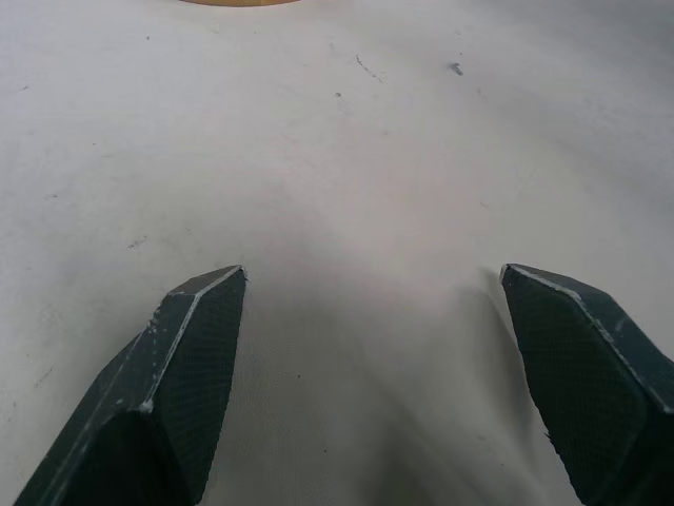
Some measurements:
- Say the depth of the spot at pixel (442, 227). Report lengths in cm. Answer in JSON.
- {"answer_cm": 12.2}
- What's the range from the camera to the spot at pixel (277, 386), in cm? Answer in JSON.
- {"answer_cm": 9.2}
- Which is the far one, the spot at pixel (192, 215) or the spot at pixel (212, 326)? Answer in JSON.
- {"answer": "spot at pixel (192, 215)"}
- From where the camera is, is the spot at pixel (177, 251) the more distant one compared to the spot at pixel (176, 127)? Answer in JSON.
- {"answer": false}
